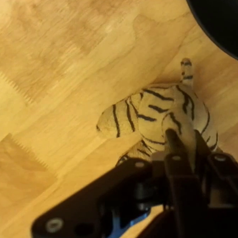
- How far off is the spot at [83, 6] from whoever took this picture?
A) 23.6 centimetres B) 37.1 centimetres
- A
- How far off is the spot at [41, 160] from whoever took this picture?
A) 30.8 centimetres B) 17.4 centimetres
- A
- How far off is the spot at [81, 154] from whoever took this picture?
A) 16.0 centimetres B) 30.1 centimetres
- B
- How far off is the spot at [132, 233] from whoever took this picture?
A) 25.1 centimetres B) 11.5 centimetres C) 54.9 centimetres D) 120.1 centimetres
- B
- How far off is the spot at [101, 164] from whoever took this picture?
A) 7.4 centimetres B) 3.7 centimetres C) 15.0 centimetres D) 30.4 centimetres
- D
